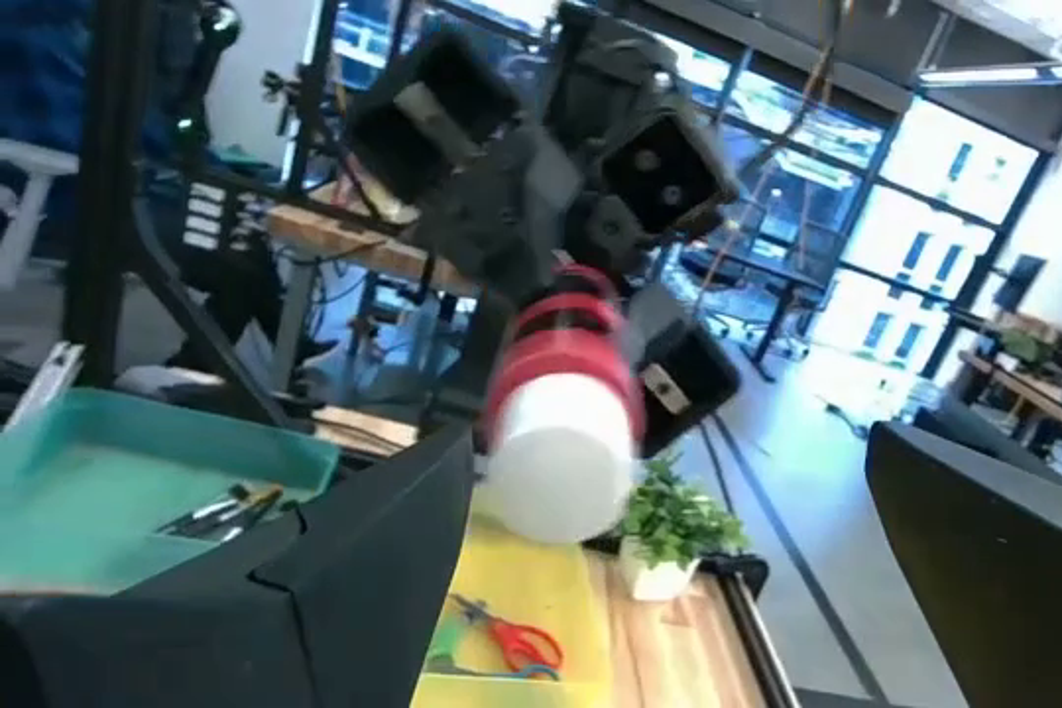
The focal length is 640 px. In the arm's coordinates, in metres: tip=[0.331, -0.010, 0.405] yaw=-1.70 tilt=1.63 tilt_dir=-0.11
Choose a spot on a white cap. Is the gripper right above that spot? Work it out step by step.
White cap: at (561, 457)
Where the gripper would land: below the picture
Gap right in the picture ≈ -0.021 m
Gap up in the picture ≈ 0.003 m
Picture right, in the arm's axes = (cos(yaw), sin(yaw)) = (cos(-1.70), sin(-1.70)) = (-0.129, -0.992)
Picture up, in the arm's axes = (-sin(yaw), cos(yaw)) = (0.992, -0.129)
Move = gap right * picture right + gap up * picture up = -0.021 * (-0.129, -0.992) + 0.003 * (0.992, -0.129) = (0.006, 0.020) m
Goal = tip + move = (0.331, -0.010) + (0.006, 0.020) = (0.337, 0.010) m
Distance to move = sqrt(0.006^2 + 0.020^2) = 0.021 m
Lined up (within 0.02 m)? 0.021 >= 0.02, so no
